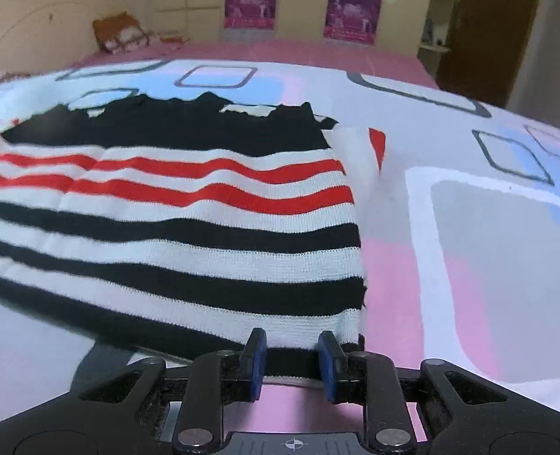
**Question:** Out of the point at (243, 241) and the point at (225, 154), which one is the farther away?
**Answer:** The point at (225, 154)

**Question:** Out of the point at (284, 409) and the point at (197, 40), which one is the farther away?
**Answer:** The point at (197, 40)

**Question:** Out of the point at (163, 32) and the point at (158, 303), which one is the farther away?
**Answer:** The point at (163, 32)

